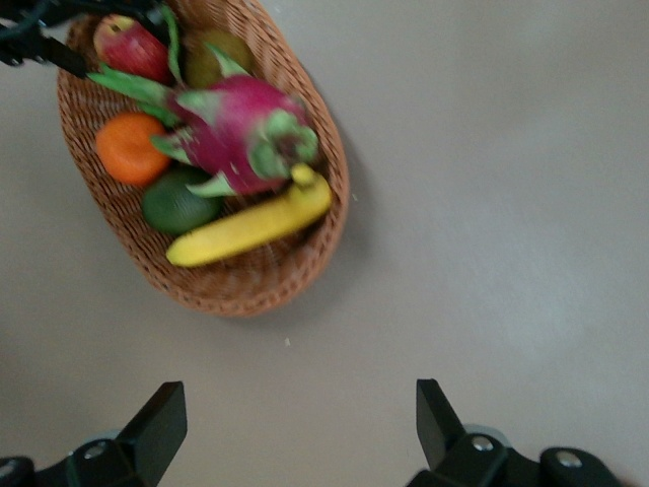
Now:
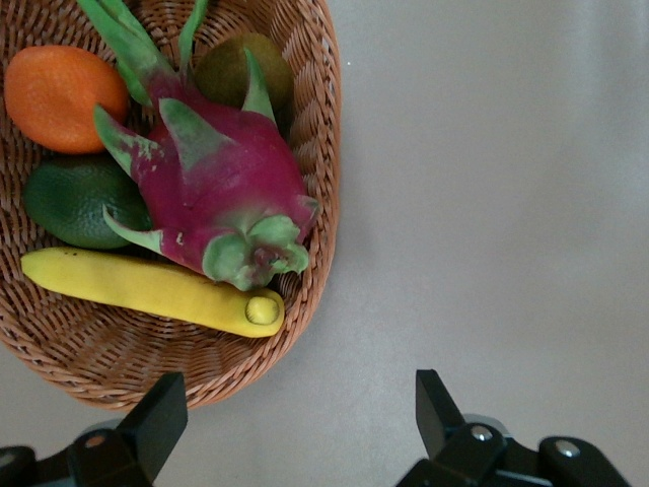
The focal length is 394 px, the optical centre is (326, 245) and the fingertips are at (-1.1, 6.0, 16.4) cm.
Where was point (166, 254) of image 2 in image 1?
[234, 186]
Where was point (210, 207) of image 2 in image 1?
[236, 135]
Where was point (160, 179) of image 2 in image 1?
[204, 144]
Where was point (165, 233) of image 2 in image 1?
[224, 170]
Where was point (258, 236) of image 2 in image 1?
[274, 135]
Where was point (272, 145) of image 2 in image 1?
[251, 82]
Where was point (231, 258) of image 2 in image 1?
[267, 157]
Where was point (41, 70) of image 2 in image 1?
[111, 135]
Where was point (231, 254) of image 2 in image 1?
[265, 155]
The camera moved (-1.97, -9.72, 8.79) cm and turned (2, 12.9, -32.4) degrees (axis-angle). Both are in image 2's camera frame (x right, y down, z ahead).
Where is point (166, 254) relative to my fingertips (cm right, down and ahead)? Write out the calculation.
In image 1: (234, 186)
Lens distortion: small
Without the rotation = (234, 186) rotated by (-2, -12.9, 32.4) degrees = (186, 128)
Disparity in y = 128 - 254 = -126 px
Pixels from centre = 128 - 245 = -117 px
Depth = (focal length * move down - pixels from centre * move ahead) / disparity = (394 * (-9.72) - (-117) * 8.79) / (-126) = (-3829.68 - (-1028.43)) / (-126) = -2801.25 / (-126) = 22.2 cm
Right of the camera = (x - centre x) * depth / focal length = (166 - 326) * 22.2 / 394 = -9.0 cm
Down from the camera = (y - centre y) * depth / focal length = (254 - 245) * 22.2 / 394 = 0.5 cm
Offset = (right, down, depth) - fingertips = (-9.0, 0.5, 22.2) - (-1.1, 6.0, 16.4) = (-7.9, -5.5, 5.8) cm
Would closing now pinch that exact spot? no
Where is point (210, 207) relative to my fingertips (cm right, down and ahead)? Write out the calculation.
In image 1: (236, 135)
Lens distortion: small
Without the rotation = (236, 135) rotated by (-2, -12.9, 32.4) degrees = (218, 85)
Disparity in y = 85 - 207 = -122 px
Pixels from centre = 85 - 245 = -160 px
Depth = (focal length * move down - pixels from centre * move ahead) / disparity = (394 * (-9.72) - (-160) * 8.79) / (-122) = (-3829.68 - (-1406.4)) / (-122) = -2423.28 / (-122) = 19.9 cm
Right of the camera = (x - centre x) * depth / focal length = (210 - 326) * 19.9 / 394 = -5.9 cm
Down from the camera = (y - centre y) * depth / focal length = (207 - 245) * 19.9 / 394 = -1.9 cm
Offset = (right, down, depth) - fingertips = (-5.9, -1.9, 19.9) - (-1.1, 6.0, 16.4) = (-4.8, -7.9, 3.5) cm
Would closing now pinch that exact spot? no
